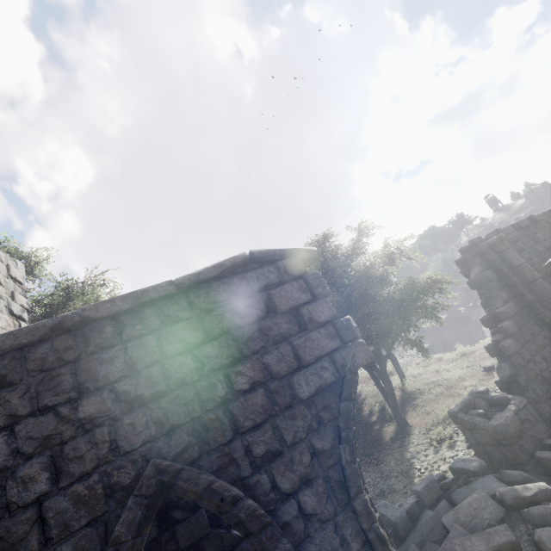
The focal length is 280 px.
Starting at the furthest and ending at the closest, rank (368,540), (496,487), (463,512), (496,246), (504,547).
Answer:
(496,246) → (496,487) → (463,512) → (504,547) → (368,540)

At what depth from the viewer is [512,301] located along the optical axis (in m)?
9.38

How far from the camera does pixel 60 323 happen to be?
3527 millimetres

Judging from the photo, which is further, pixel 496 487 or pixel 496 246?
pixel 496 246

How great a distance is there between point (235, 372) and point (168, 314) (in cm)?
124

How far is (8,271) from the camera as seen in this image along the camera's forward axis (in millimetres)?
7480

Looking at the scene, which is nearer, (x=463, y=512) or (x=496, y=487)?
(x=463, y=512)

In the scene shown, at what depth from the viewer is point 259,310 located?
4207mm

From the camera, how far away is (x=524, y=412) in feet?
23.7

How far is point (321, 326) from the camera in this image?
4.29m

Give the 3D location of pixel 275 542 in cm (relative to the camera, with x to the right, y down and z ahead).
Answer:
(0, 287, 296)

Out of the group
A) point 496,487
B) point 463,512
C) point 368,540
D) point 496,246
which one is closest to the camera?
point 368,540

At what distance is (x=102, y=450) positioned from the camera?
305cm

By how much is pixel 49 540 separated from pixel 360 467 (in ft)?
11.2

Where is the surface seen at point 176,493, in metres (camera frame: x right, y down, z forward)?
(-1.11, 2.47, 3.12)

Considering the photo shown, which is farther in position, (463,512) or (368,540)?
(463,512)

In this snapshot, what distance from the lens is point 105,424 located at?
10.4 feet

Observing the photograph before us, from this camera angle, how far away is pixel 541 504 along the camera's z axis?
534 cm

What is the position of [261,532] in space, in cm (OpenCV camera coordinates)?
(-15, 278, 298)

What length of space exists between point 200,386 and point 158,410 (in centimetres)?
53

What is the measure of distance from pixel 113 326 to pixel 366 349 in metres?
3.63

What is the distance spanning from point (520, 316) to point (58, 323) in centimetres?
1231

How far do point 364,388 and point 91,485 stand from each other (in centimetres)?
1963
